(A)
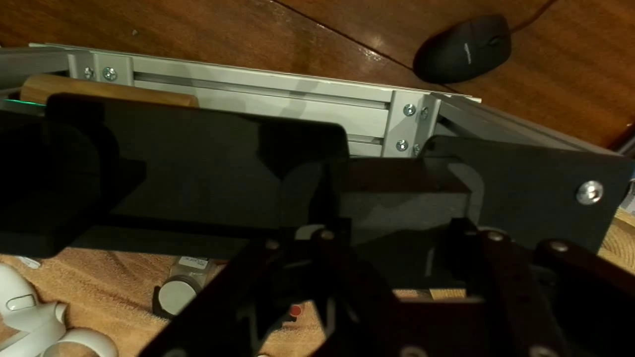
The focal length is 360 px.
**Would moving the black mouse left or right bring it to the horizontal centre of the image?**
left

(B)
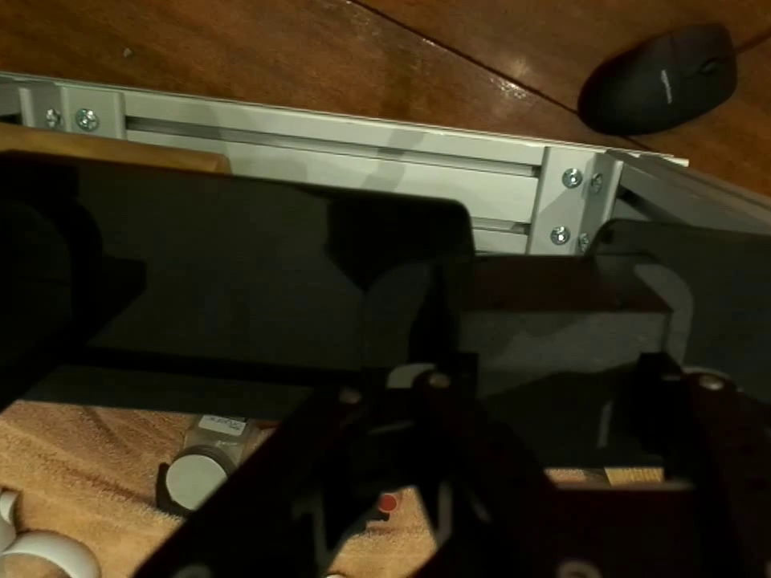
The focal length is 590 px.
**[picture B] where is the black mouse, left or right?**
right

